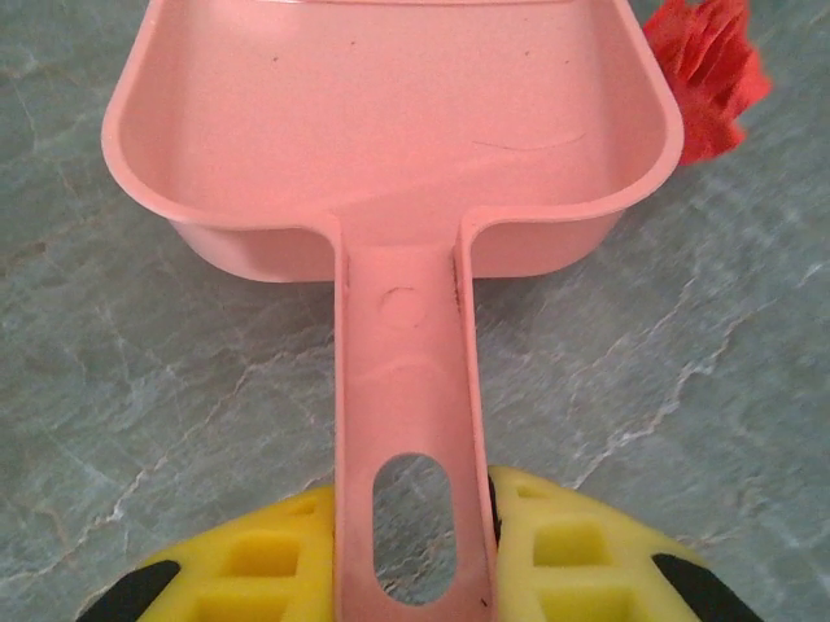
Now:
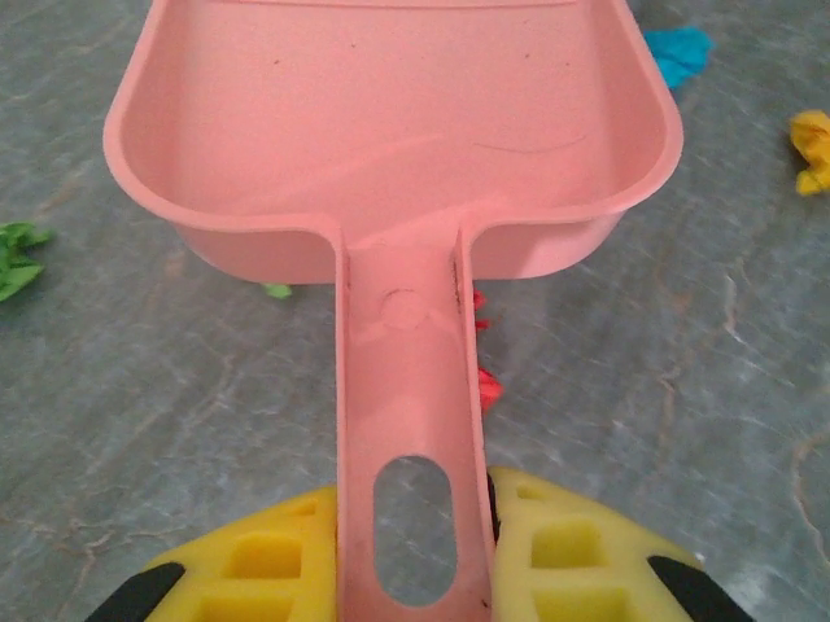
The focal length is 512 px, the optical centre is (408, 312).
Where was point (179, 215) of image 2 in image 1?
moved
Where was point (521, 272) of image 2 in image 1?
moved
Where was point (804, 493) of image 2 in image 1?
out of view
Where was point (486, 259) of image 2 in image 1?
moved
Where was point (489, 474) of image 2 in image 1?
on the gripper
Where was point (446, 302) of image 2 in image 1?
moved
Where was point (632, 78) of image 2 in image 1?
moved
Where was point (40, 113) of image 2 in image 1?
out of view
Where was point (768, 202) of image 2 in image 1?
out of view
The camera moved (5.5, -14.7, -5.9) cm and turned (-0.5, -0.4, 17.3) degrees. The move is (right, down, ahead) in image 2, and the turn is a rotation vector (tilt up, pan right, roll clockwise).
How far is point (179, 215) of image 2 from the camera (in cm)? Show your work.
In image 1: it moved, so can't triangulate
Depth: about 9.6 cm
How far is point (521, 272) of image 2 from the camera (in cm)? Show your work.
In image 1: it moved, so can't triangulate
Depth: about 11.8 cm
